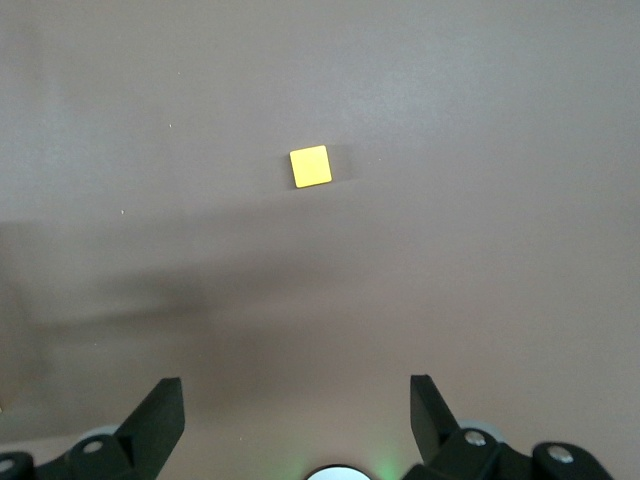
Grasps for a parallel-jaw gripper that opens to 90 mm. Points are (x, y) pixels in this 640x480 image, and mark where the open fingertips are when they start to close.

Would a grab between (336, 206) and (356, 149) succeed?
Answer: No

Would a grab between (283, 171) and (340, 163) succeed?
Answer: Yes

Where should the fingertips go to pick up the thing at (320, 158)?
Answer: [[288, 170], [335, 161]]

